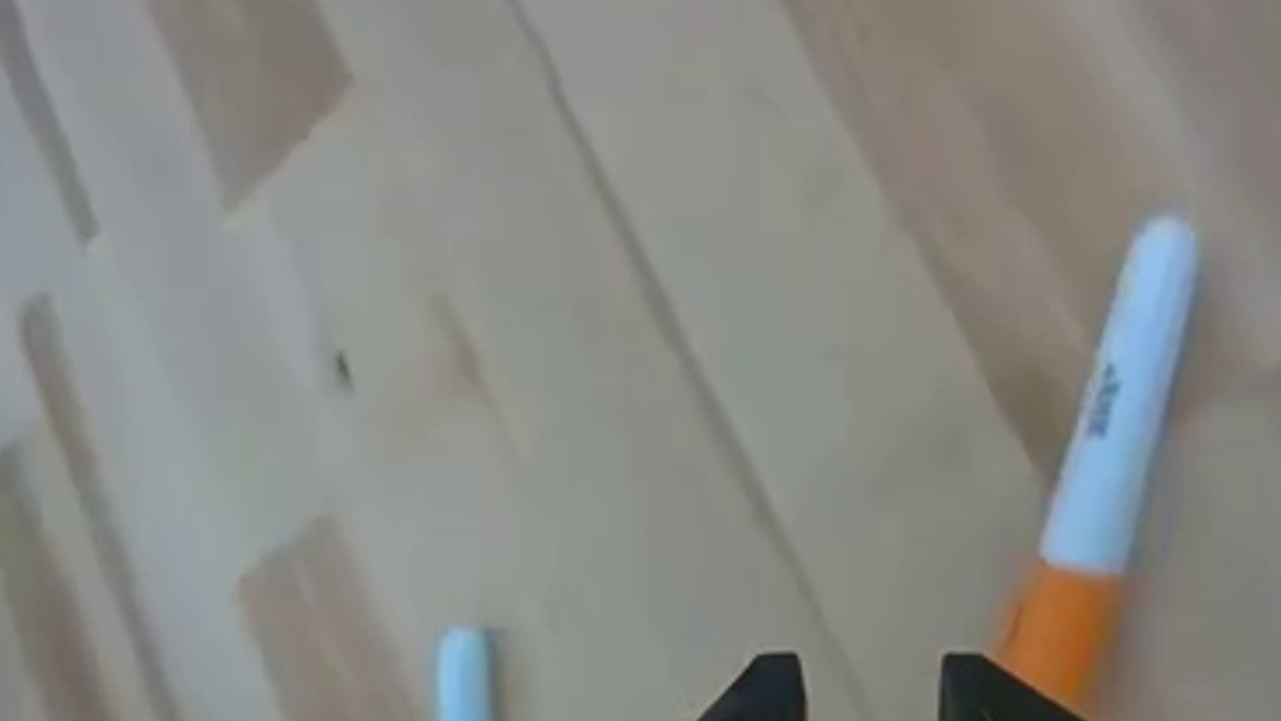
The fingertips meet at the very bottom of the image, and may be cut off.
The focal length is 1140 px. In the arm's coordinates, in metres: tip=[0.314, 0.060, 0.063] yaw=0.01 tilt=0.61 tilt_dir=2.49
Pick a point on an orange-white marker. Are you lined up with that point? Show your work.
Orange-white marker: at (1072, 596)
Where the gripper would land if lowered vertically: (1047, 623)
Error right in the image ≈ 0.004 m
Error up in the image ≈ 0.004 m
Image right, in the arm's axes = (cos(yaw), sin(yaw)) = (cos(0.01), sin(0.01)) = (1.000, 0.010)
Image up, in the arm's axes = (-sin(yaw), cos(yaw)) = (-0.010, 1.000)
Move = error right · image right + error up · image up = 0.004 · (1.000, 0.010) + 0.004 · (-0.010, 1.000) = (0.004, 0.004) m
Goal = tip + move = (0.314, 0.060) + (0.004, 0.004) = (0.318, 0.064) m
Distance to move = √(0.004² + 0.004²) = 0.006 m
Lined up (within 0.02 m)? 0.006 < 0.02, so yes
